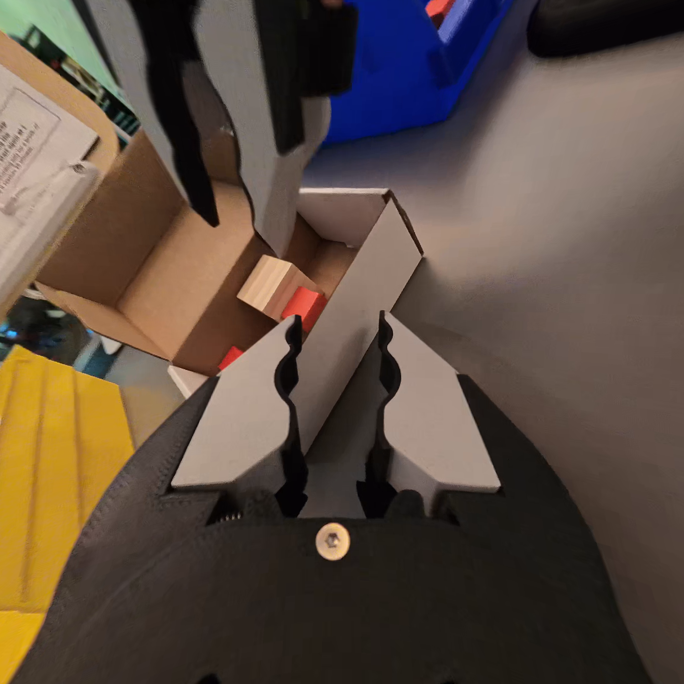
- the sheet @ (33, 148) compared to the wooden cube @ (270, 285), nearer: wooden cube
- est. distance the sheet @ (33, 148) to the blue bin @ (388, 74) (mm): 395
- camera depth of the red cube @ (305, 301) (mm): 181
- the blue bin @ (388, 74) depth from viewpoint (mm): 207
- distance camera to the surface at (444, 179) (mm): 203
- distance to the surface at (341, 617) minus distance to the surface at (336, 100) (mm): -210
